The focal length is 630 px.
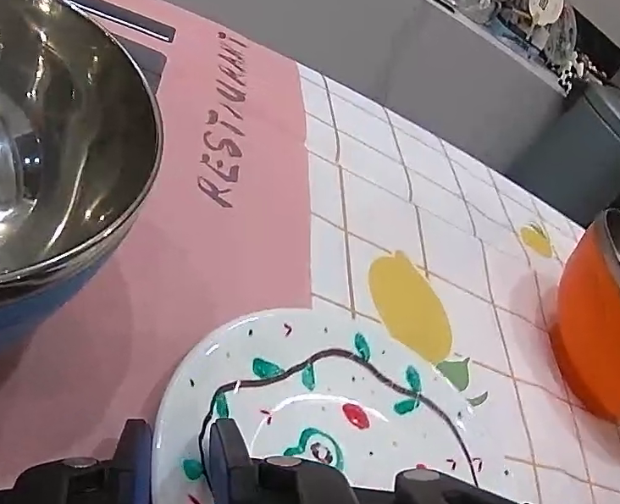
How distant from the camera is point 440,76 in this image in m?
1.479

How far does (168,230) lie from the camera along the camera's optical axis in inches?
8.99

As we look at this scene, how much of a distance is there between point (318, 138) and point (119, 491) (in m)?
0.262

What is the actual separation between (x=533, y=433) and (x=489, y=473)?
0.068 meters

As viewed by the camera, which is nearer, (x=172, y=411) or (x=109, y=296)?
(x=172, y=411)

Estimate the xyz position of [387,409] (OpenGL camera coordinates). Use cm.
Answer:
(2.8, -5.4, -21.5)

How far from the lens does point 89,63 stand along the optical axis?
157mm

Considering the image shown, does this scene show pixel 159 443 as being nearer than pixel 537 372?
Yes

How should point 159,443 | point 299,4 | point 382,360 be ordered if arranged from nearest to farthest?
1. point 159,443
2. point 382,360
3. point 299,4

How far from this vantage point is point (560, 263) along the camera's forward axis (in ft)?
1.403

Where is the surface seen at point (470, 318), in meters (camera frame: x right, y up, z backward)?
(0.081, -0.032, -0.307)

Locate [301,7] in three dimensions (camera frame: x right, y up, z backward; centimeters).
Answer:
(-0.4, 54.2, -133.5)

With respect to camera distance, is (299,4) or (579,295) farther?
(299,4)

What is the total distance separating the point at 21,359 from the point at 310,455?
0.295ft

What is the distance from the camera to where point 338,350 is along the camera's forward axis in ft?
0.717

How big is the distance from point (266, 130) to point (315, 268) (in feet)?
0.281

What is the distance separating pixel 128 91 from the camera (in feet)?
0.500

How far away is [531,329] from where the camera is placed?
33.9 cm

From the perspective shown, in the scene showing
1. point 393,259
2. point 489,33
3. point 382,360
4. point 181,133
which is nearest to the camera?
point 382,360

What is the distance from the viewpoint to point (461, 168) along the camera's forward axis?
1.413ft

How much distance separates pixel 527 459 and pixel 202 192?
0.184 meters

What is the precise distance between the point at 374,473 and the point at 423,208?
18.8cm

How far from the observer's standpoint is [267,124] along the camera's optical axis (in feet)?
1.036
